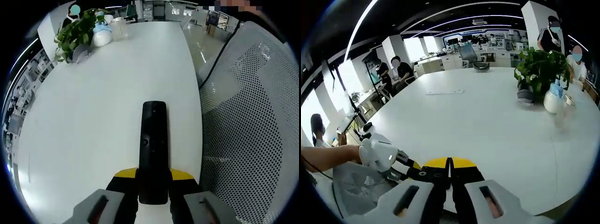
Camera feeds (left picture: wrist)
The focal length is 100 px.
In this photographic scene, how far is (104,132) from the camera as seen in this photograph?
0.15 m

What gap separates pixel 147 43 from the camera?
31.8 cm

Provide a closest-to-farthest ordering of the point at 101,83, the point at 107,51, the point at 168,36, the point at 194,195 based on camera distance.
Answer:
the point at 194,195 → the point at 101,83 → the point at 107,51 → the point at 168,36

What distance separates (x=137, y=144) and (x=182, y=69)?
0.20 m

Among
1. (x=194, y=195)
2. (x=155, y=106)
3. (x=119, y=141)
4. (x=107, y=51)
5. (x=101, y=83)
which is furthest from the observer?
(x=107, y=51)

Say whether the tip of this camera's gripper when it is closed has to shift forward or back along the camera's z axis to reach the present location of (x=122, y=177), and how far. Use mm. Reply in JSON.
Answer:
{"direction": "back", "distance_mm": 45}

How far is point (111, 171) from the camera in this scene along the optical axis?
4.94 inches

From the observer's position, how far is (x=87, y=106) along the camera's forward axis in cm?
18.4

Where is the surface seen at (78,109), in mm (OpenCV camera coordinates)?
(-182, -24, 183)

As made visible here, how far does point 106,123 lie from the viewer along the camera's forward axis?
0.533ft

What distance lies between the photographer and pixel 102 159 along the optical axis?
0.13 meters

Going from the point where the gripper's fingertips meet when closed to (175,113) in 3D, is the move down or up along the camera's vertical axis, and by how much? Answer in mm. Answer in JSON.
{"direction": "up", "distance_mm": 61}

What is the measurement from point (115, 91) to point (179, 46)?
310 millimetres

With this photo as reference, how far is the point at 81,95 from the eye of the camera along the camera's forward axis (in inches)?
7.95

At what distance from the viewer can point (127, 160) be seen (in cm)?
13.4

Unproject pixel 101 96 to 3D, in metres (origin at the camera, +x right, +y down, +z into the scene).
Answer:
(-0.118, -0.051, 0.193)

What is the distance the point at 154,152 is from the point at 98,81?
0.759 feet

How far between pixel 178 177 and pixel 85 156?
6.18 inches

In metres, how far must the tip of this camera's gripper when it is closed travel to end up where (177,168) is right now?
0.04

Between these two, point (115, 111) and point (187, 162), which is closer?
point (187, 162)

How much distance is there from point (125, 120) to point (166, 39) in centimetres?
42.6

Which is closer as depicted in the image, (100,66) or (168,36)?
(100,66)

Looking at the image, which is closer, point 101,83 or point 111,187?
point 111,187

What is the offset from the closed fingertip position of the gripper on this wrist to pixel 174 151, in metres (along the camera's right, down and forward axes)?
(0.031, -0.004, 0.013)

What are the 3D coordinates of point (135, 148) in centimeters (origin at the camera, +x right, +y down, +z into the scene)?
(-2.9, 4.4, 14.2)

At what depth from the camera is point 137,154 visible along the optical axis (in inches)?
5.43

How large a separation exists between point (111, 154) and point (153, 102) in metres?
0.10
